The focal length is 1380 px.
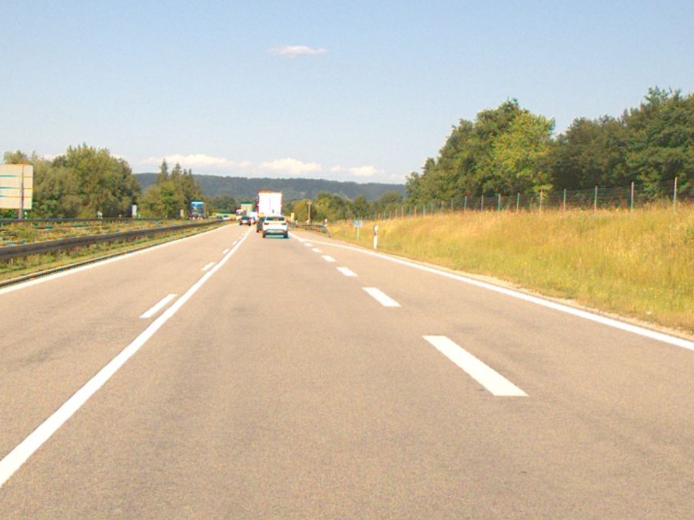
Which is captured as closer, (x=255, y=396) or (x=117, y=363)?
(x=255, y=396)

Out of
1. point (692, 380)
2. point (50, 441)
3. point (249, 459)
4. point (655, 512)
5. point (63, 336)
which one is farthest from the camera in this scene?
point (63, 336)

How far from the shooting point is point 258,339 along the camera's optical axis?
17.0 meters

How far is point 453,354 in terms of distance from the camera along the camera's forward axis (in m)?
15.4

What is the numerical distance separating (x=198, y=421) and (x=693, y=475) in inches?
145

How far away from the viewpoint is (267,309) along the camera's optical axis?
73.4ft

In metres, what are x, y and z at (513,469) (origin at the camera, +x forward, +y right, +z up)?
(8.61, 1.02, -1.23)

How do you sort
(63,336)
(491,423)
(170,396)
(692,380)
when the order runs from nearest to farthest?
(491,423) → (170,396) → (692,380) → (63,336)

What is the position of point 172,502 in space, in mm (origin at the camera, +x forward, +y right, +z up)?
(7442, -938, -1242)

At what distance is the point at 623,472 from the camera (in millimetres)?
8449

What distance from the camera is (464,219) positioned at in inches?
2962

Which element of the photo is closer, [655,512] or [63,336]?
[655,512]

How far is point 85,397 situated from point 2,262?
943 inches

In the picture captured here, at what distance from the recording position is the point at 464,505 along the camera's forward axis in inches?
293

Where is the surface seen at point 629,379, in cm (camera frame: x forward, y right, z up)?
(1340, 271, -109)

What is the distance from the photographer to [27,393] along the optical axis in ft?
38.7

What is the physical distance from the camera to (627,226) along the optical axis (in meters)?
42.9

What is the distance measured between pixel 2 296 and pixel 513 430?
55.3 ft

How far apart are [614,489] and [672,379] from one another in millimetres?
5610

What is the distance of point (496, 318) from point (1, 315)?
7502mm

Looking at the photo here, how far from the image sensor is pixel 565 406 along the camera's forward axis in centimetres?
1136

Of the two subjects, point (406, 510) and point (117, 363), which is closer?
point (406, 510)

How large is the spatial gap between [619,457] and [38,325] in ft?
38.1
